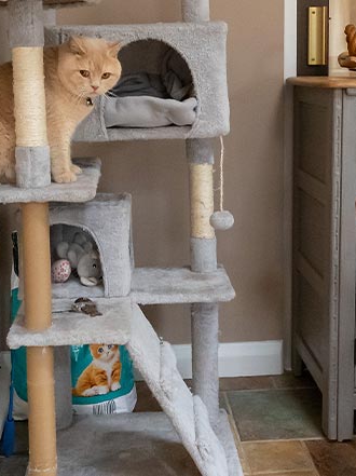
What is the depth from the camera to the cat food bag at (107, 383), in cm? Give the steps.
Opposite edges: (103, 344), (103, 414)
True size across the line of sight ≈ 20.5 cm
Size in pixels = 414 - 344 = 70 px
Focal length ≈ 860 px
Depth = focal length × true size / size in pixels = 860 × 20.5 / 70 = 251.9 cm
